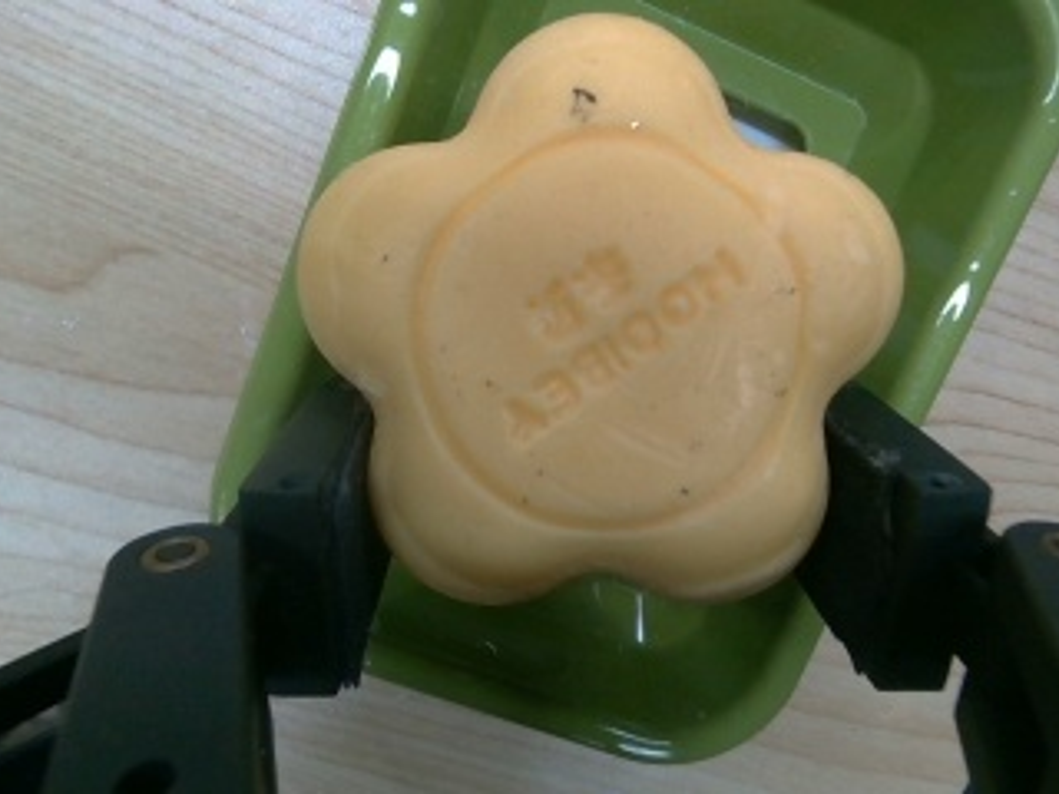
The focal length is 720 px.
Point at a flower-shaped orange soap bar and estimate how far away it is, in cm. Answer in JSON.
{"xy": [603, 282], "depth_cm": 6.9}
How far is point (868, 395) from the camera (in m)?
0.104
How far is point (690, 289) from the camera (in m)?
0.069
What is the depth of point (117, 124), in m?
0.124
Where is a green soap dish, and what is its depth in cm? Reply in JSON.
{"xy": [921, 90], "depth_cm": 11.6}
